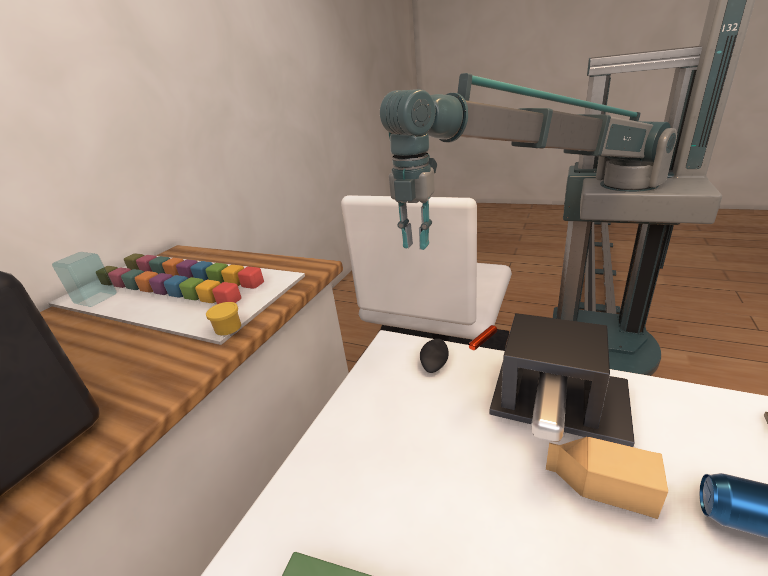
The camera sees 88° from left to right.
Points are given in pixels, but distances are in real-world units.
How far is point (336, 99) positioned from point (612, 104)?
226.6cm

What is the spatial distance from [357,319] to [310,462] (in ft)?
5.672

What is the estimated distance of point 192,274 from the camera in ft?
4.161

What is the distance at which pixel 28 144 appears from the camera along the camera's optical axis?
1145 millimetres

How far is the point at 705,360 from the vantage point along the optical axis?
1780 mm

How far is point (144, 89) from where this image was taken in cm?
142.9

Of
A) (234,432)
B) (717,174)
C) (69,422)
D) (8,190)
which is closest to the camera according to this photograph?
(69,422)

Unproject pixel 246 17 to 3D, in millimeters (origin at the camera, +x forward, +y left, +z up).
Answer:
(1813, 628, 1235)

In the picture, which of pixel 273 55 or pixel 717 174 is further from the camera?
pixel 717 174

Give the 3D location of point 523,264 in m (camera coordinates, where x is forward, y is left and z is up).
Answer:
(2.768, -0.972, 0.164)

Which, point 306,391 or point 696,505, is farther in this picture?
point 306,391

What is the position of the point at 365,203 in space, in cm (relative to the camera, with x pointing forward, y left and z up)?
(123.8, 5.8, 26.3)

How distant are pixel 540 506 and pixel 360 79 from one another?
2.878m

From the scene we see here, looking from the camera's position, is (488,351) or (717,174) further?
(717,174)

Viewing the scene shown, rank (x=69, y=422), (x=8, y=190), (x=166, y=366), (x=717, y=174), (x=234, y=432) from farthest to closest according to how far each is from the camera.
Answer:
(x=717, y=174), (x=8, y=190), (x=234, y=432), (x=166, y=366), (x=69, y=422)

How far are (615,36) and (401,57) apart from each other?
1642 millimetres

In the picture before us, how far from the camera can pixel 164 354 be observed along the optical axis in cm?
94.0

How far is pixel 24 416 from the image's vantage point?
0.639 metres

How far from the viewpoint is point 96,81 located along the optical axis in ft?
4.221

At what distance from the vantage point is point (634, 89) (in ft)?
10.185

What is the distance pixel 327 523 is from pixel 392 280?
86.0 centimetres

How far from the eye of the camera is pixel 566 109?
3.351 metres

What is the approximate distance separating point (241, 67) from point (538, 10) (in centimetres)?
254.8
